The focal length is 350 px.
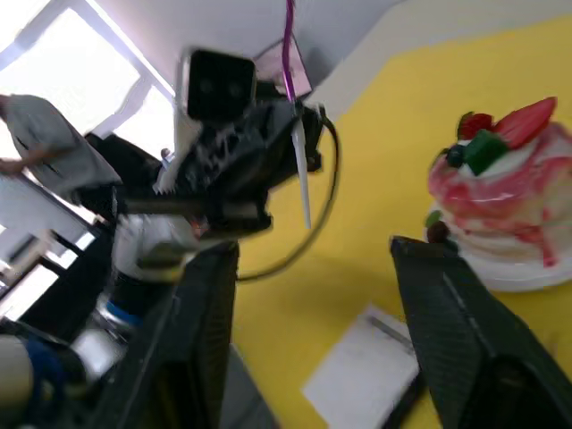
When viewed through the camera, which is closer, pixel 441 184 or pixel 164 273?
pixel 441 184

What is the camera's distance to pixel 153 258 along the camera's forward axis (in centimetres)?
28.3

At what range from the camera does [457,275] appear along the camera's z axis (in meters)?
0.074

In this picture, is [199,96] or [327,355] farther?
[327,355]

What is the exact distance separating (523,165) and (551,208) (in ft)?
0.095

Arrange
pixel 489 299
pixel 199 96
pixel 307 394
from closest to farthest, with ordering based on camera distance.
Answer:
pixel 489 299
pixel 199 96
pixel 307 394

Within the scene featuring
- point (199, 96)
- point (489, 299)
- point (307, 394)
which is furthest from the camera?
point (307, 394)

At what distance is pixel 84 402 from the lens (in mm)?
285

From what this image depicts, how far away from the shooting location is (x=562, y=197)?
7.57 inches

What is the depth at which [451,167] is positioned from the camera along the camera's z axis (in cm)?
22.6

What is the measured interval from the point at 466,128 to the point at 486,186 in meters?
0.041

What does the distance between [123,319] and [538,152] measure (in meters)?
0.329

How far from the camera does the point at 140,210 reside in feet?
0.558

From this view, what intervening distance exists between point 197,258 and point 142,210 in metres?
0.097

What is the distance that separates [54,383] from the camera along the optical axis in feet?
0.890

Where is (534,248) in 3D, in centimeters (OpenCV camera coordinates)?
(15.1, 1.9, 20.9)

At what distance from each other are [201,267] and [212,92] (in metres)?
0.133

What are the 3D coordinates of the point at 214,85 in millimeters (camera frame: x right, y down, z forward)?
(-39, -71, 187)

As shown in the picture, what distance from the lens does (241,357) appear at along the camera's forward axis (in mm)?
327

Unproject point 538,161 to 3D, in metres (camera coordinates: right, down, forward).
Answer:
(0.141, -0.031, 0.192)

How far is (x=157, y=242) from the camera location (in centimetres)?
26.9

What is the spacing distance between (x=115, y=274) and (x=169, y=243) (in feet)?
0.241
